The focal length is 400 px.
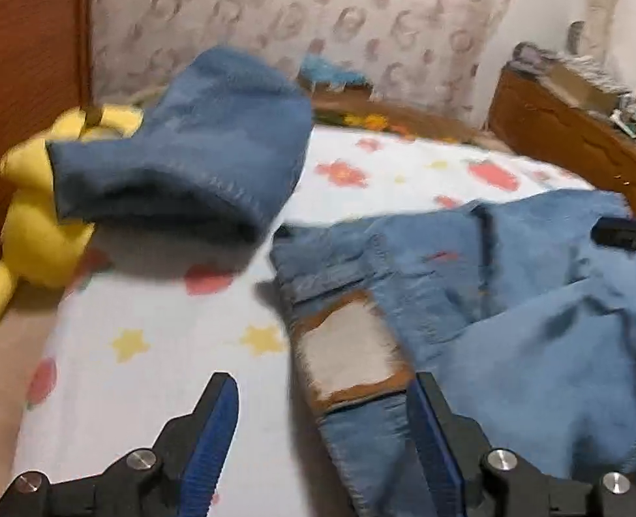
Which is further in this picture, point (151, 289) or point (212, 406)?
point (151, 289)

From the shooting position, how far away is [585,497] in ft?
0.199

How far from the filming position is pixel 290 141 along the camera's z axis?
0.322 metres

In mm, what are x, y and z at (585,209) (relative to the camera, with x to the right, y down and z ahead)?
(365, -73, 464)

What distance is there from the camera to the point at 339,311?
0.747ft

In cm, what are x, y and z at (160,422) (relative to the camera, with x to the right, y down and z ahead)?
(-8.0, 8.2, 18.1)

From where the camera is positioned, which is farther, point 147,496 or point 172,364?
point 172,364

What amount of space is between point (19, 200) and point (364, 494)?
56.8 cm

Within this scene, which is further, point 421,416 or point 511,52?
point 511,52

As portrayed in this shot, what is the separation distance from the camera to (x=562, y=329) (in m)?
0.197

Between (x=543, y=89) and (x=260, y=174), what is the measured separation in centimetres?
209.1

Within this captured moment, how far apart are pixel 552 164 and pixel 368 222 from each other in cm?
190.8

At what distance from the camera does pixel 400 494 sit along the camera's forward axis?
0.135 meters

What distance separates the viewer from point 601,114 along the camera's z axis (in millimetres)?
1535

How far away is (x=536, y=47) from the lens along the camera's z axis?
5.910 feet

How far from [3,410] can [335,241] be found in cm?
44.9

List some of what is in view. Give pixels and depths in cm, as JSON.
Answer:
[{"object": "yellow plush toy", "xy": [38, 219], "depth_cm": 44.4}, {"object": "wooden dresser", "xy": [560, 126], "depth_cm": 166.7}]

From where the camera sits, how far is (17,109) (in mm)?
650
